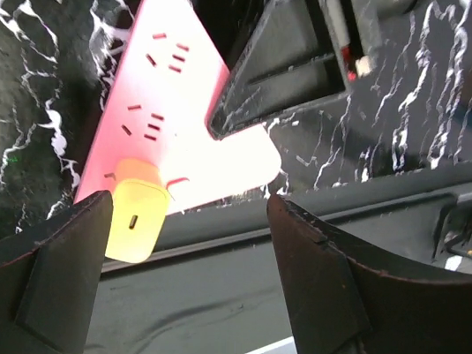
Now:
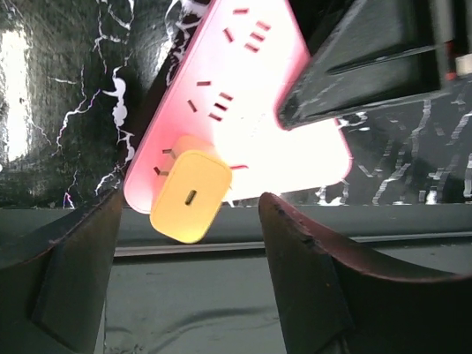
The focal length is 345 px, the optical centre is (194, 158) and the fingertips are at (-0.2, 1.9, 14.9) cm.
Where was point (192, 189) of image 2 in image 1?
[134, 214]
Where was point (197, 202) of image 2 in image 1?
[139, 225]
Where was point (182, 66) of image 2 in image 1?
[112, 92]
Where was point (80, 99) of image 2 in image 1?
[16, 135]
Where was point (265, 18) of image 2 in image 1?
[183, 40]
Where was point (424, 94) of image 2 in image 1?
[334, 95]
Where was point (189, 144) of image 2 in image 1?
[128, 168]
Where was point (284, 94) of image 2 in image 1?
[211, 108]
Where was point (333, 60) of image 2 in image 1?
[250, 72]
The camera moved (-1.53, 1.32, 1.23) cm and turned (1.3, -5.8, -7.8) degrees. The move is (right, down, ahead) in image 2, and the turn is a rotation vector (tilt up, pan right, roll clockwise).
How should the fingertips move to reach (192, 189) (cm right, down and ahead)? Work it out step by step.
Match in image 1: (134, 214)
Lens distortion: small
Without the rotation = (134, 214) rotated by (-1.3, 5.8, 7.8) degrees = (162, 215)
Parallax in x = 162 − 192 = -30 px
Pixels from centre = 162 − 194 = -32 px
Depth = (focal length × move right − pixels from centre × move ahead) / parallax = (345 × (-1.53) − (-32) × 1.23) / (-30) = (-527.85 − (-39.36)) / (-30) = -488.49 / (-30) = 16.3 cm
Right of the camera = (x − centre x) × depth / focal length = (192 − 194) × 16.3 / 345 = -0.1 cm
Down from the camera = (y − centre y) × depth / focal length = (189 − 158) × 16.3 / 345 = 1.5 cm
From the fingertips = (right, down, depth) − fingertips = (-0.1, 1.5, 16.3) − (-0.2, 1.9, 14.9) = (0.1, -0.4, 1.4) cm
Is that point where the fingertips would close? maybe
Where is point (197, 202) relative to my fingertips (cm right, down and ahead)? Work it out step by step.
Match in image 1: (139, 225)
Lens distortion: small
Without the rotation = (139, 225) rotated by (-1.3, 5.8, 7.8) degrees = (165, 227)
Parallax in x = 165 − 197 = -32 px
Pixels from centre = 165 − 194 = -29 px
Depth = (focal length × move right − pixels from centre × move ahead) / parallax = (345 × (-1.53) − (-29) × 1.23) / (-32) = (-527.85 − (-35.67)) / (-32) = -492.18 / (-32) = 15.4 cm
Right of the camera = (x − centre x) × depth / focal length = (197 − 194) × 15.4 / 345 = 0.1 cm
Down from the camera = (y − centre y) × depth / focal length = (202 − 158) × 15.4 / 345 = 2.0 cm
From the fingertips = (right, down, depth) − fingertips = (0.1, 2.0, 15.4) − (-0.2, 1.9, 14.9) = (0.3, 0.1, 0.5) cm
Is that point where the fingertips would close? yes
